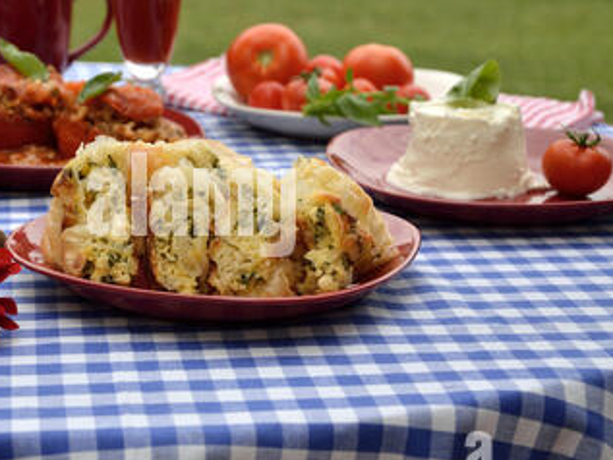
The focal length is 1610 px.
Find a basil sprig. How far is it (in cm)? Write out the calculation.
Pixel: (349, 103)
Opposite edges: (306, 99), (407, 103)
Size in pixels = √((407 - 306)² + (103 - 99)²) = 101 px
Real size ≈ 7.5 cm
Distance = focal length · real size / size in pixels = 1610 · 7.5 / 101 = 119.6 cm
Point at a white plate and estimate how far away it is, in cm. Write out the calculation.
Pixel: (314, 124)
Opposite edges: (229, 113), (461, 78)
Size in pixels = √((461 - 229)² + (113 - 78)²) = 235 px
Real size ≈ 17.8 cm
Distance = focal length · real size / size in pixels = 1610 · 17.8 / 235 = 121.9 cm
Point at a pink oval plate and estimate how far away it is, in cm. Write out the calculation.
Pixel: (213, 306)
Opposite edges: (16, 259), (391, 279)
Size in pixels = √((391 - 16)² + (279 - 259)²) = 376 px
Real size ≈ 20.3 cm
Distance = focal length · real size / size in pixels = 1610 · 20.3 / 376 = 86.9 cm
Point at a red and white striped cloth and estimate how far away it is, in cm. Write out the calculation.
Pixel: (530, 109)
Opposite edges: (163, 82), (600, 113)
Size in pixels = √((600 - 163)² + (113 - 82)²) = 438 px
Real size ≈ 35.9 cm
Distance = focal length · real size / size in pixels = 1610 · 35.9 / 438 = 132.0 cm
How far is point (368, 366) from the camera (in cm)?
85.0
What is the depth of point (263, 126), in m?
1.233
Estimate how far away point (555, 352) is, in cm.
86.5
